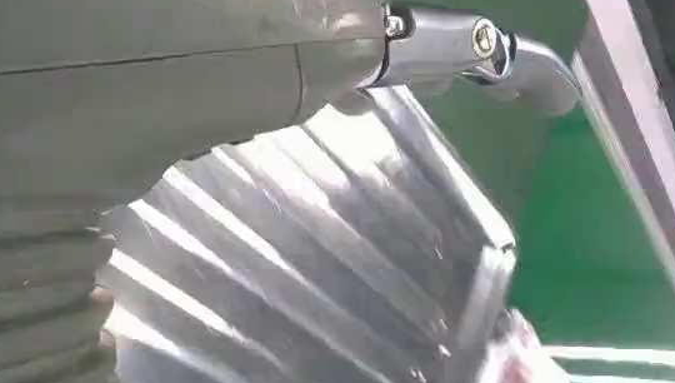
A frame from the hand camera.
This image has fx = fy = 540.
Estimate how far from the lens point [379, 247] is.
Roughly 31.8 cm from the viewpoint.
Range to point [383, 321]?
About 32.1 cm from the camera.
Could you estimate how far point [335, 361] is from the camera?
29.4 cm or so.
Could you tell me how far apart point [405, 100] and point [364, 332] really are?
Close to 14.2 cm.
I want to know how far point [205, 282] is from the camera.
Somewhere near 24.4 cm.
